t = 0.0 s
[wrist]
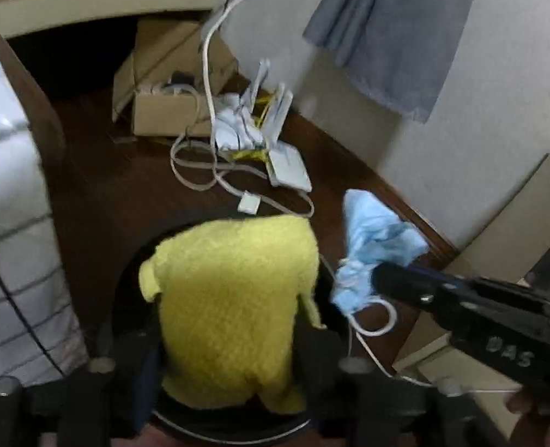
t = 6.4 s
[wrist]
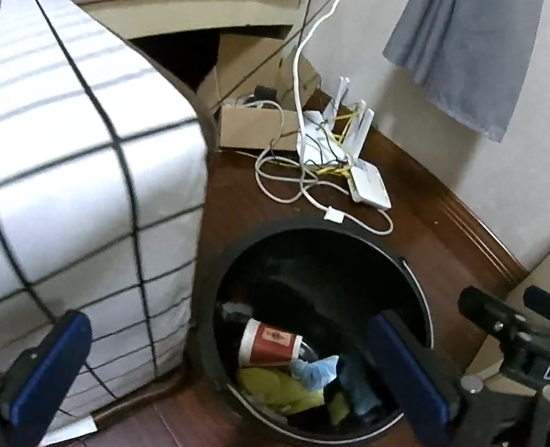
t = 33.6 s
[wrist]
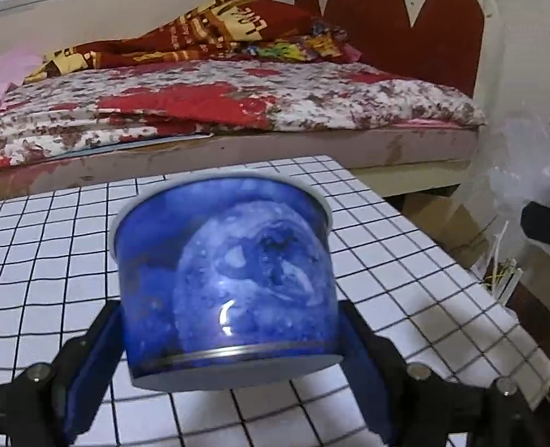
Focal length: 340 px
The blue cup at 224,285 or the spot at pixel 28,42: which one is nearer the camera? the blue cup at 224,285
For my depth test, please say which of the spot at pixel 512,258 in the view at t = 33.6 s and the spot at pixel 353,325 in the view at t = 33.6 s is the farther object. the spot at pixel 512,258 in the view at t = 33.6 s
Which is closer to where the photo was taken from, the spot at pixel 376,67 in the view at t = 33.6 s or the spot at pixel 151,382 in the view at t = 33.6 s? the spot at pixel 151,382 in the view at t = 33.6 s
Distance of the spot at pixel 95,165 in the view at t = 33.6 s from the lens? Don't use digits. fifty centimetres
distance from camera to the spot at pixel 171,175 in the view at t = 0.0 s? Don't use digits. sixty-nine centimetres
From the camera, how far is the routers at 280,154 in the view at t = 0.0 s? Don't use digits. seventy-nine centimetres
